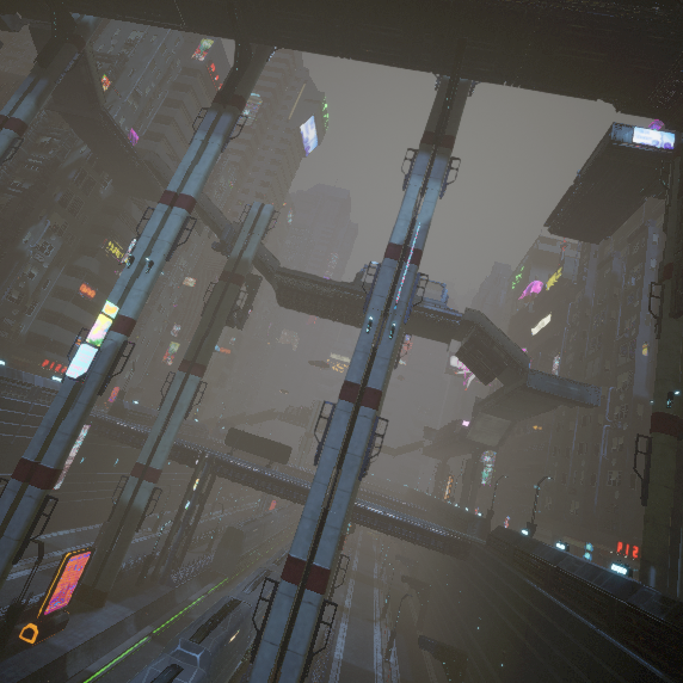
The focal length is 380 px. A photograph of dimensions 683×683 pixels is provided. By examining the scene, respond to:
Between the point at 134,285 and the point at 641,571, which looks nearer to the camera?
the point at 641,571

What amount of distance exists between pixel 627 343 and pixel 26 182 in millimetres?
65065

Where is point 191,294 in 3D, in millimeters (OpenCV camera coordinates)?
(-29057, -9064, 75397)

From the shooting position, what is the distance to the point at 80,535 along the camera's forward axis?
132 feet

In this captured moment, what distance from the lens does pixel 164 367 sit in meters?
70.8

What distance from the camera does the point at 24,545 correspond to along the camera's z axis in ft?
64.6

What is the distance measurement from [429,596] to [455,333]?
31016mm

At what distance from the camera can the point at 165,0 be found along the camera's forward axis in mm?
27903

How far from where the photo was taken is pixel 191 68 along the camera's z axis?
184 ft

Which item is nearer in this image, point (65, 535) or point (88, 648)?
point (88, 648)

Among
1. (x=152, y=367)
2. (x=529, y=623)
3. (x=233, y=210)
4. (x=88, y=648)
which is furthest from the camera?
(x=233, y=210)

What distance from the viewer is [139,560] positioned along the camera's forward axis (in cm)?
3529

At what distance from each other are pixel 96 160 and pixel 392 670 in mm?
59995

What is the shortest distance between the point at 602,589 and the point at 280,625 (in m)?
14.3

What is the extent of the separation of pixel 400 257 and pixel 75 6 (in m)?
32.7

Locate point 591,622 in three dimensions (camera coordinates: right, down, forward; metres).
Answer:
(10.67, 12.00, 15.73)

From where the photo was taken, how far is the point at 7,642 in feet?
71.9

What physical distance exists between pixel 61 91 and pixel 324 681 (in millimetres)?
54133

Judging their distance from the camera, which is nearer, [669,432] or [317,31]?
[669,432]

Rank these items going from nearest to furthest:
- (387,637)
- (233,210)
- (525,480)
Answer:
(387,637) → (525,480) → (233,210)

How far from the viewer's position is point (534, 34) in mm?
22415

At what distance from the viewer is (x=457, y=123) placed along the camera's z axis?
26.1 meters

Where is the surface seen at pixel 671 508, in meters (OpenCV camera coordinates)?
(16.22, 8.19, 18.14)
